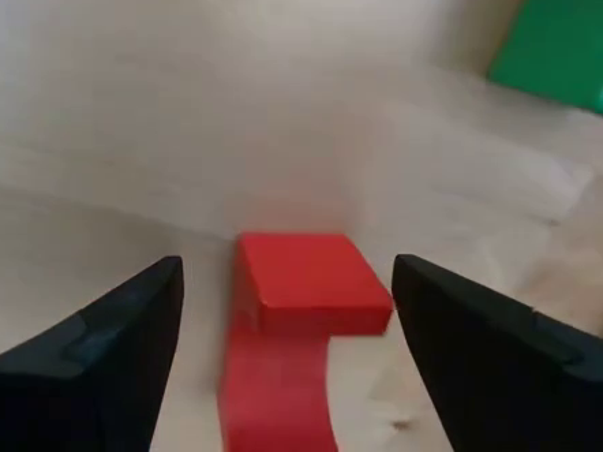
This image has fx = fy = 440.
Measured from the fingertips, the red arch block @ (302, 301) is 0.015 metres away.
